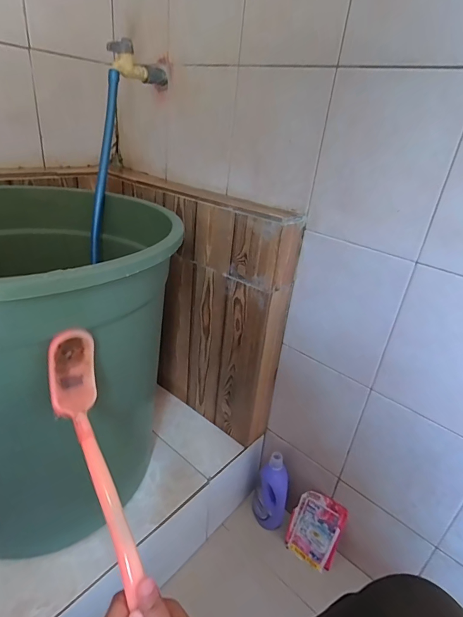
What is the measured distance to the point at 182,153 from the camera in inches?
31.79

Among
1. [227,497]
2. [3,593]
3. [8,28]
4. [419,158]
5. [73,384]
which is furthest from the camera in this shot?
[227,497]

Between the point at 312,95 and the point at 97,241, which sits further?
the point at 97,241

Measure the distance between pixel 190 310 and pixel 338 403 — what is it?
370mm

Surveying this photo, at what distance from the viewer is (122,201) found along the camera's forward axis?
691mm

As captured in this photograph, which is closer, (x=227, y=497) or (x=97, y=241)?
(x=97, y=241)

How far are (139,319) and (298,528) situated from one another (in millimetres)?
644

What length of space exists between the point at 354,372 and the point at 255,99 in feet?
1.739

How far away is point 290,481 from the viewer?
2.822 ft

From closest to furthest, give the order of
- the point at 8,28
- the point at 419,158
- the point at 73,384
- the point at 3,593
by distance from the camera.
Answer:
1. the point at 73,384
2. the point at 419,158
3. the point at 3,593
4. the point at 8,28

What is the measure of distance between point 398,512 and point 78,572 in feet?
1.904

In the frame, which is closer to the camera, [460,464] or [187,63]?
[460,464]

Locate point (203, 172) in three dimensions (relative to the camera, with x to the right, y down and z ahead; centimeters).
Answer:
(-6.0, -29.7, 78.7)

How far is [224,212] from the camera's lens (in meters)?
0.667

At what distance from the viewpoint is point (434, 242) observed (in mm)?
556

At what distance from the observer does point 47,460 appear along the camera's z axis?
0.511 meters

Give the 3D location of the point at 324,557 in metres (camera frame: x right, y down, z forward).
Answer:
(0.204, 0.545, 0.789)

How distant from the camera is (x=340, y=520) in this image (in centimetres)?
79.0

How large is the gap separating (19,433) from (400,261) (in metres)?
0.597

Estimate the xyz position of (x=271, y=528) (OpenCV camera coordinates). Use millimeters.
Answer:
(96, 523, 856)

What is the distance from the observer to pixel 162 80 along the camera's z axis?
756 millimetres

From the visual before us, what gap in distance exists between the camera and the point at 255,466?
0.903 m

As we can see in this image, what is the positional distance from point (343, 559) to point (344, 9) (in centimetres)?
104.9
